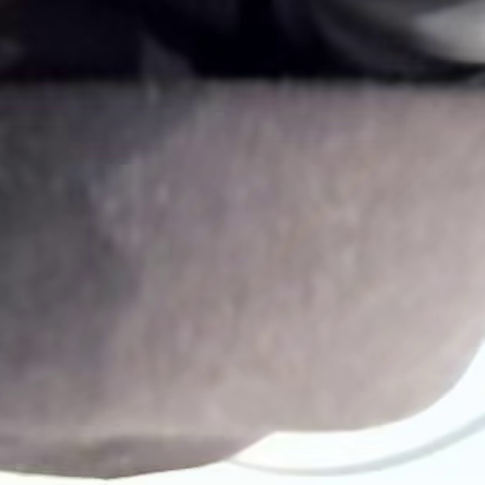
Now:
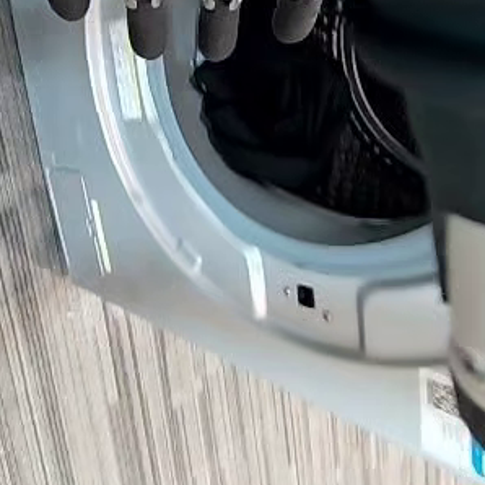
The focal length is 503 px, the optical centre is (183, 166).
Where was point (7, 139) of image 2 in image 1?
out of view
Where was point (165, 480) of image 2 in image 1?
out of view
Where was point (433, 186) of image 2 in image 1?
on the gripper
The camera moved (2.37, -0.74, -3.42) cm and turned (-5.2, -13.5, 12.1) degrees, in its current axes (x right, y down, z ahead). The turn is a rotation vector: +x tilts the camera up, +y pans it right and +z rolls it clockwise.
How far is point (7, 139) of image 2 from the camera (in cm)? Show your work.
Match in image 1: out of view, so can't triangulate
Depth by eye ≈ 59.5 cm
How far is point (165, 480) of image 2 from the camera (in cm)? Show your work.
Match in image 1: out of view, so can't triangulate
Depth by eye ≈ 81.6 cm
